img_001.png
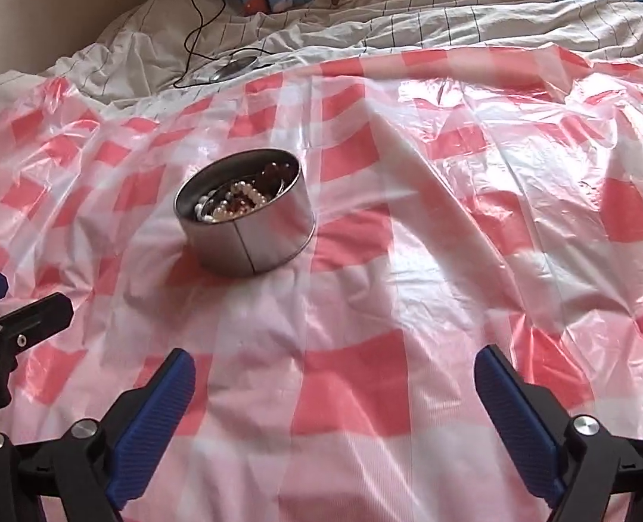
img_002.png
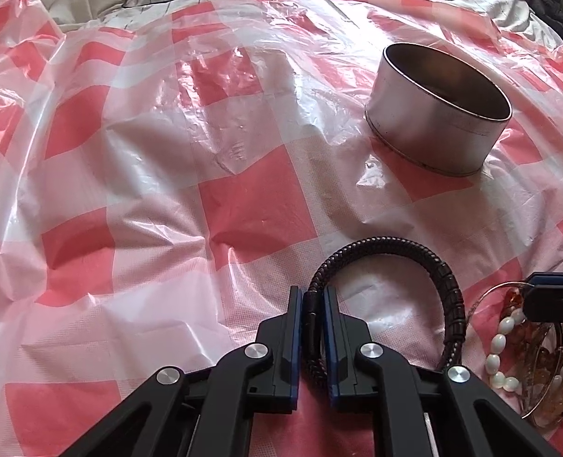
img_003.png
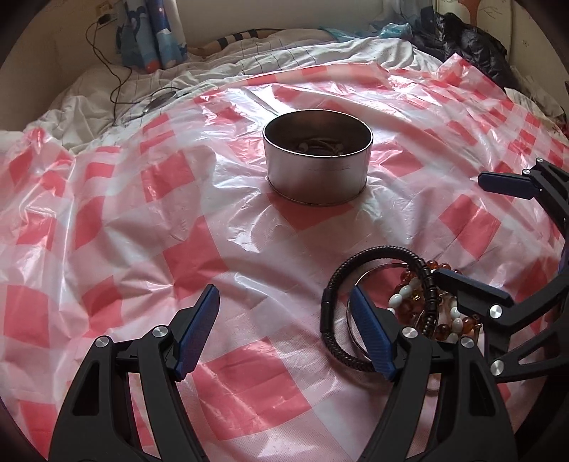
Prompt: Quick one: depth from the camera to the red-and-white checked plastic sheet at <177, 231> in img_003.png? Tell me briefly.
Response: Approximately 17.9 centimeters.

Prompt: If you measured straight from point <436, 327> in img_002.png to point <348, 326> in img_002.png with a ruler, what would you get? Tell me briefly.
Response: Estimated: 5.4 centimeters.

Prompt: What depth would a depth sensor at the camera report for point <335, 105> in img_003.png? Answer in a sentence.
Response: I'd say 27.0 centimeters.

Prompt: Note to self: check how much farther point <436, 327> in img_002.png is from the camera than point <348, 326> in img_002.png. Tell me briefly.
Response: Approximately 2.1 centimeters.

